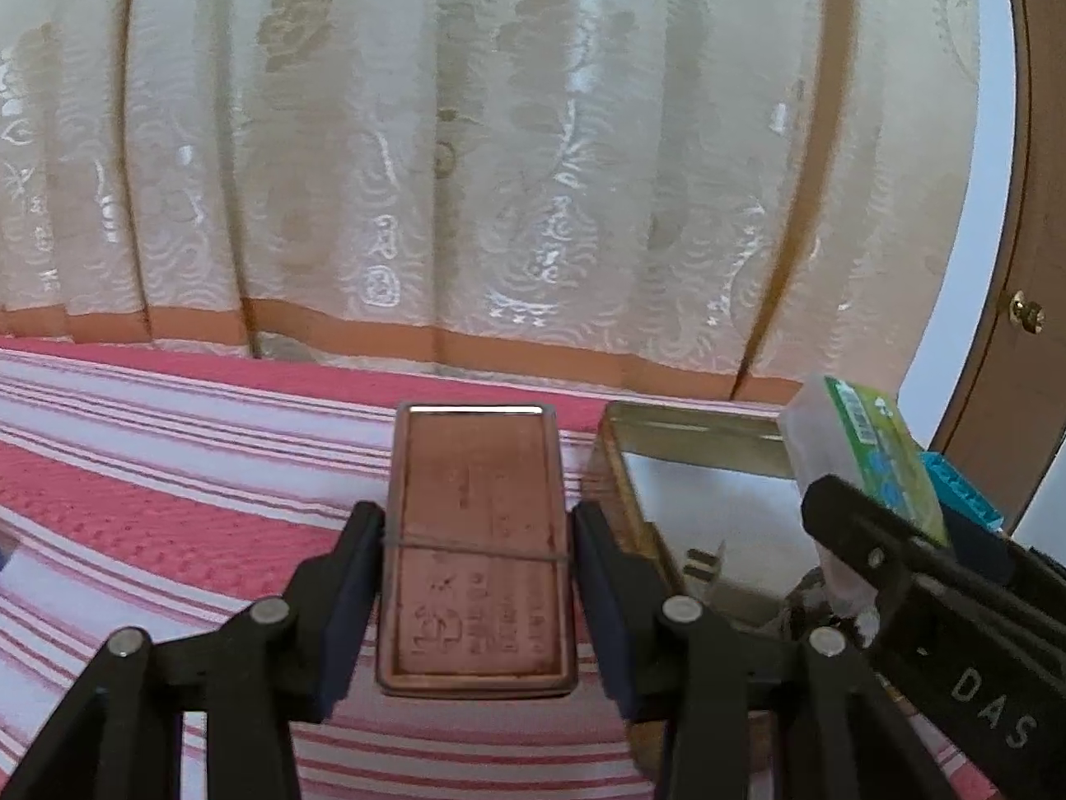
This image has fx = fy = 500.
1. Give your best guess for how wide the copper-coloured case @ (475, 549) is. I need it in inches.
1.6 in.
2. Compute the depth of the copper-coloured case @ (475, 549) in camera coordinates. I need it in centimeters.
10.8 cm.
